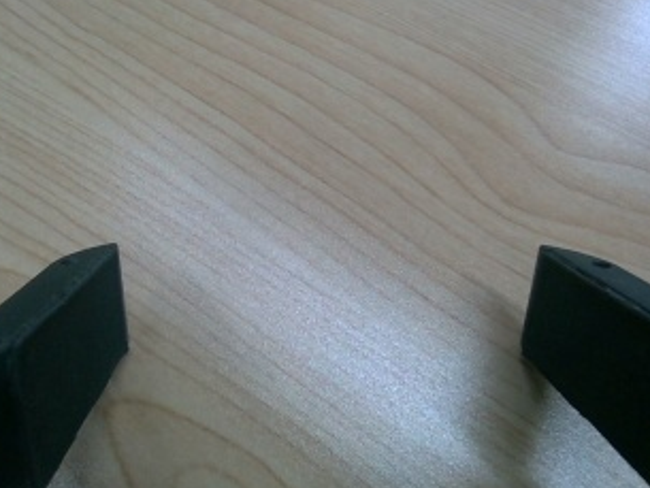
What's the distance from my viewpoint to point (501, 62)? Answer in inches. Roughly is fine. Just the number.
6
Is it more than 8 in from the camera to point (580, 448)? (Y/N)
N
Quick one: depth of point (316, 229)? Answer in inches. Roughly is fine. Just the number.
4
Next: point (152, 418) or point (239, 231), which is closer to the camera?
point (152, 418)
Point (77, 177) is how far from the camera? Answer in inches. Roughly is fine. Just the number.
5
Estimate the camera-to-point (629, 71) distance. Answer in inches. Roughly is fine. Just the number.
6
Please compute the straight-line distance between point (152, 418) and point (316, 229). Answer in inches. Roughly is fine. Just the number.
2
